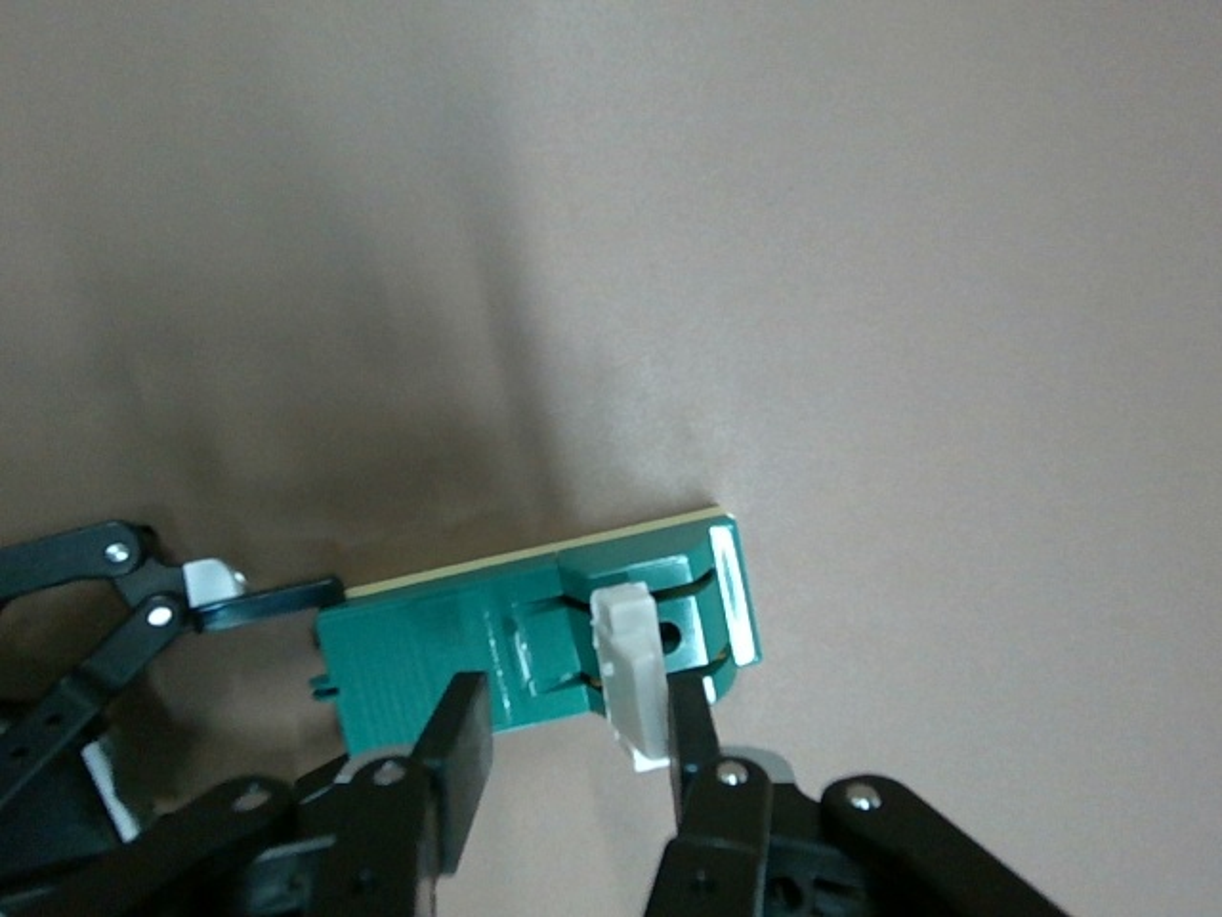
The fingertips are 7.0cm off the work surface.
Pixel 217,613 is 2.9cm above the work surface.
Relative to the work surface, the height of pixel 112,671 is 4.2cm.
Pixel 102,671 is 4.2cm above the work surface.
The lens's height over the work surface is 22.9cm.
